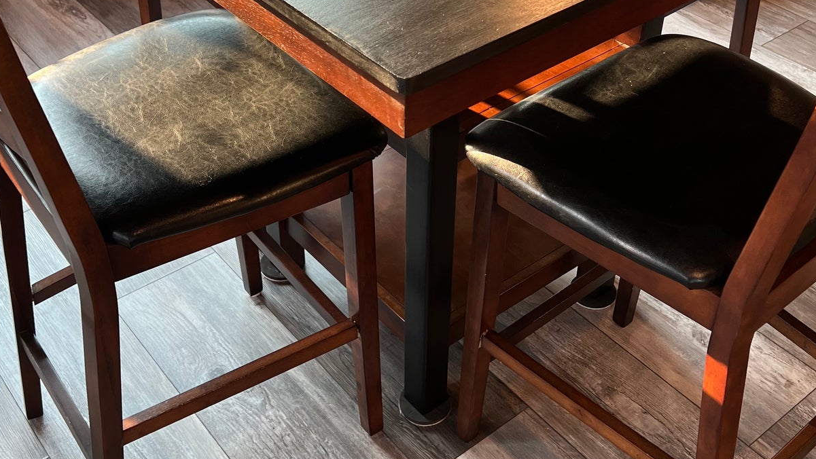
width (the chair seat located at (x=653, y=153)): 1.6ft
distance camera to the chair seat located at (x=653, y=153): 6.7ft
